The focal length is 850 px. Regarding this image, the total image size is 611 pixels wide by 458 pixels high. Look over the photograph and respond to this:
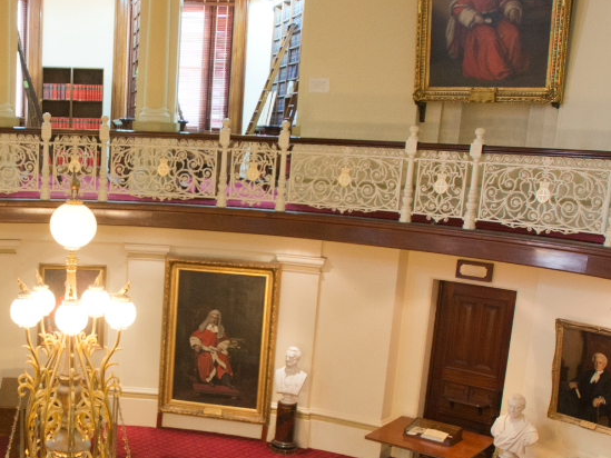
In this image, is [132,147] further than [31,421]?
Yes

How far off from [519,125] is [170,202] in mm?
3900

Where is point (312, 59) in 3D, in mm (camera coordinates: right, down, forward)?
(-7, -2042, 10931)

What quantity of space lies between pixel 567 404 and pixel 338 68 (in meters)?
4.56

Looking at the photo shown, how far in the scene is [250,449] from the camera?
34.2 feet

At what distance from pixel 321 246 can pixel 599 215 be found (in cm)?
331

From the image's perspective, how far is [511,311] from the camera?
10.3m

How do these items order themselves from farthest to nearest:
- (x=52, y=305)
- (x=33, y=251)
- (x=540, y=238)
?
(x=33, y=251)
(x=540, y=238)
(x=52, y=305)

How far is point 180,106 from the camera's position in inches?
648

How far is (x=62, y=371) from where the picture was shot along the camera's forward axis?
1064 centimetres

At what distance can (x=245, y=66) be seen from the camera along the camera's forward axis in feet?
53.6

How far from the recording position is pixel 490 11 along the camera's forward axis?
10099 millimetres

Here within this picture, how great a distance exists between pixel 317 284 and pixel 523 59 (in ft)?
10.5

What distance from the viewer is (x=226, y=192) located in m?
9.61

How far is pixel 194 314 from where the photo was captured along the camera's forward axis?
417 inches

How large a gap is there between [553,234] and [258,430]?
440 centimetres

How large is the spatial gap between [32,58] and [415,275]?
8.63 meters

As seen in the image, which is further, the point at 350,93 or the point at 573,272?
the point at 350,93

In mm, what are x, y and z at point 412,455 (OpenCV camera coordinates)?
(1201, 2714, 10574)

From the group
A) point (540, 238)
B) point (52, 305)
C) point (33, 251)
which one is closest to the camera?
point (52, 305)

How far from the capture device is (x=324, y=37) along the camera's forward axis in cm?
1086

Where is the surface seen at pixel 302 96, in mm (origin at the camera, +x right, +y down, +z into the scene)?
(-122, -1623, 11023)

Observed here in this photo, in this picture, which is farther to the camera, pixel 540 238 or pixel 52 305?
pixel 540 238
